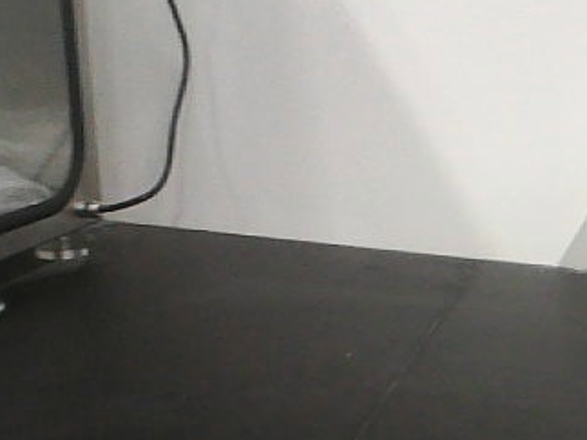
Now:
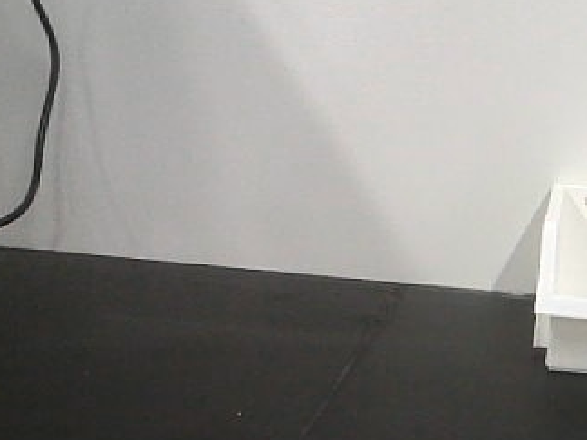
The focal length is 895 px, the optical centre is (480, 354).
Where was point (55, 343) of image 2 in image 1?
[192, 300]
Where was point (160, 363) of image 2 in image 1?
[280, 317]
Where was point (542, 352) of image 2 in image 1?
out of view
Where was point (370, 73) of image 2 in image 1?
[456, 72]
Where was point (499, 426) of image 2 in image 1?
[567, 371]
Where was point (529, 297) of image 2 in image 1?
out of view
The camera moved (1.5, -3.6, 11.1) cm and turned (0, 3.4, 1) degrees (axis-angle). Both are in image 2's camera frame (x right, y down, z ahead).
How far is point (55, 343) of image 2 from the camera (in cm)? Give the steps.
Match in image 1: (192, 300)
Lens distortion: small
Corrected for the turn = (192, 300) rotated by (0, -3.4, -1) degrees = (131, 304)
Shift in x = 131 - 55 = 76 px
Pixels from centre = 131 - 480 = -349 px
Depth = (focal length · move right - pixels from centre · move ahead) / shift = (895 · 1.5 - (-349) · 11.1) / 76 = (1342.5 - (-3873.9)) / 76 = 5216.4 / 76 = 68.6 cm
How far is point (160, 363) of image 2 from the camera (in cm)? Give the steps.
Match in image 1: (280, 317)
Lens distortion: small
Corrected for the turn = (280, 317) rotated by (0, -3.4, -1) degrees = (223, 320)
Shift in x = 223 - 160 = 63 px
Pixels from centre = 223 - 480 = -257 px
Depth = (focal length · move right - pixels from centre · move ahead) / shift = (895 · 1.5 - (-257) · 11.1) / 63 = (1342.5 - (-2852.7)) / 63 = 4195.2 / 63 = 66.6 cm
